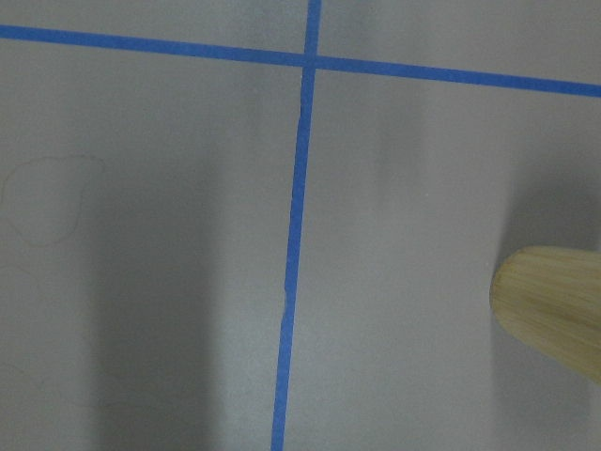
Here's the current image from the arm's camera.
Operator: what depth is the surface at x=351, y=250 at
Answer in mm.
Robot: Around 351 mm.
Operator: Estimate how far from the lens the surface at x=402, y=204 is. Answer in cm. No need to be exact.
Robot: The camera is 35 cm from the surface at x=402, y=204.
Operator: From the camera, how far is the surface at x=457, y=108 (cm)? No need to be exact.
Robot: It's about 35 cm away.
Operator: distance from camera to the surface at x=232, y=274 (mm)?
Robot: Approximately 347 mm.
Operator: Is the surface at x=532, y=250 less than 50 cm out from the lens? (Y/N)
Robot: Y
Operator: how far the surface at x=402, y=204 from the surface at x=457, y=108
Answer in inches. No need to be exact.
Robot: About 4 in apart.
